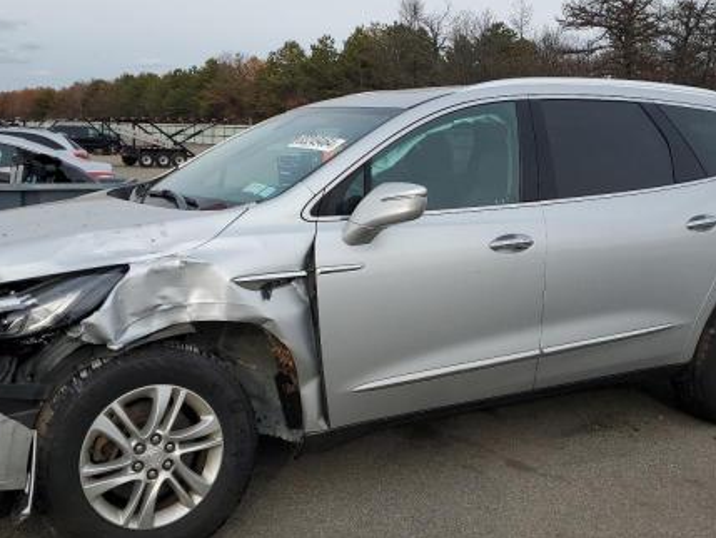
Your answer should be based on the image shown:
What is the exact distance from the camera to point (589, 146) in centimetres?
407

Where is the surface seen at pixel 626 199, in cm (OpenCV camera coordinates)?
(126, -32, 407)

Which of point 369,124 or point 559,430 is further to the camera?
point 559,430

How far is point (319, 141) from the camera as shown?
3.76 metres

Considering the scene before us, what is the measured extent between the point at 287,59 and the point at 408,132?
78.0 metres

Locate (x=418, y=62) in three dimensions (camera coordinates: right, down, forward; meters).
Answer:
(3.72, -12.78, 54.18)

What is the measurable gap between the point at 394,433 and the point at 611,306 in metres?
1.28

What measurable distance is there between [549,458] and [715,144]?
1840mm

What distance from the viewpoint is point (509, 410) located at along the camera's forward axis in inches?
191

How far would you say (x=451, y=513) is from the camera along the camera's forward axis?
141 inches

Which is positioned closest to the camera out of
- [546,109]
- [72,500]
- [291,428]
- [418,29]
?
[72,500]

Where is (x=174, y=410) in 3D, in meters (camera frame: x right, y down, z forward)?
(-0.65, 0.50, 3.03)

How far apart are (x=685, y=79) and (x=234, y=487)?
150ft

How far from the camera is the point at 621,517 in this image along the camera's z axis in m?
3.56

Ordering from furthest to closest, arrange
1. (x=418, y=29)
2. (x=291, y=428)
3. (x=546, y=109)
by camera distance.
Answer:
1. (x=418, y=29)
2. (x=546, y=109)
3. (x=291, y=428)

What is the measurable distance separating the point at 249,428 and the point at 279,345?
332mm

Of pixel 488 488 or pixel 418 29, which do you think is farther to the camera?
pixel 418 29

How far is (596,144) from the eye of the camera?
13.5 ft

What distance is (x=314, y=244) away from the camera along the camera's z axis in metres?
3.27

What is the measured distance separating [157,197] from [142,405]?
122 centimetres

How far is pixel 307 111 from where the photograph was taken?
4389 millimetres

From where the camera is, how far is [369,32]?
71.8m

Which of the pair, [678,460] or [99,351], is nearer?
[99,351]
